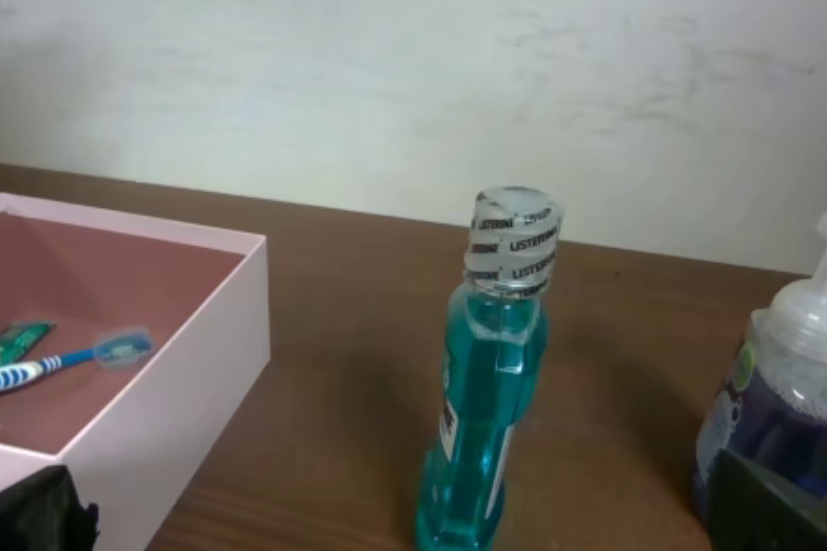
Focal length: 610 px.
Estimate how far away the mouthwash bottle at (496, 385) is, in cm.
22.1
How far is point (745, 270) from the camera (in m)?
0.579
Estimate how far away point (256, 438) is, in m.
0.349
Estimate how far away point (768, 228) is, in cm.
56.7
